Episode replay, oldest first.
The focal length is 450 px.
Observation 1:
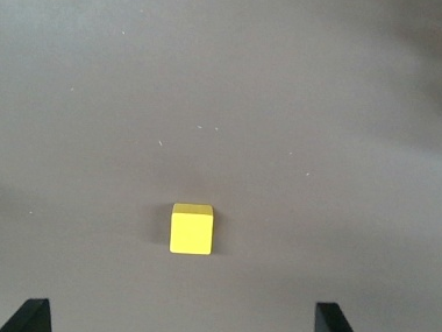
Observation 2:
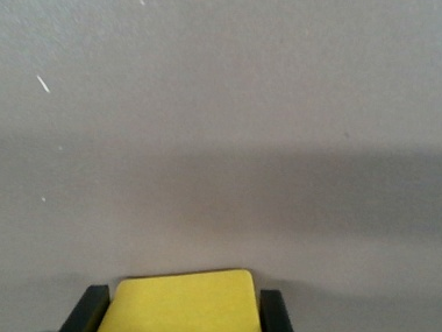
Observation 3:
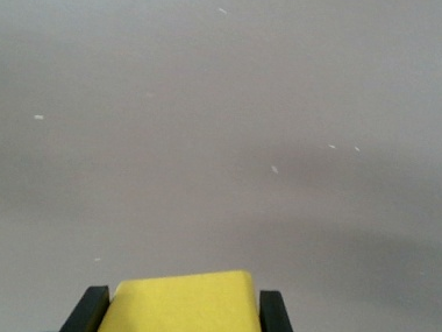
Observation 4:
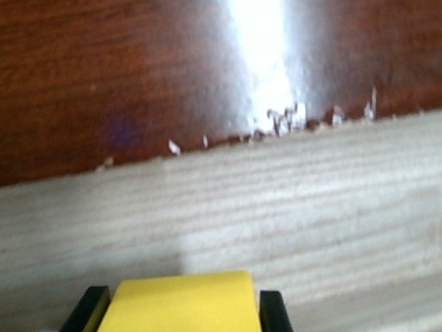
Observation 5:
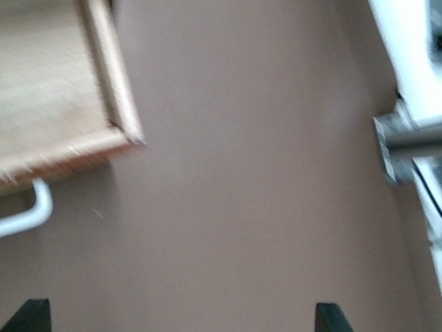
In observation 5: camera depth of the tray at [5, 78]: 14.4 inches.
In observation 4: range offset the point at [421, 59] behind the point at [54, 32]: 0.9 inches.
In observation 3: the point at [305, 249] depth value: 16.5 inches.
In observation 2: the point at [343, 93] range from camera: 5.9 inches.
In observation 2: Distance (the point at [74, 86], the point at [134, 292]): 2.9 inches.
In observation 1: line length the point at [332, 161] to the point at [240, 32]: 7.8 inches.
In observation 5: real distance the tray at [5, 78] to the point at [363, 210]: 17.3 inches.
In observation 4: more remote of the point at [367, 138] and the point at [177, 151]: The point at [367, 138].
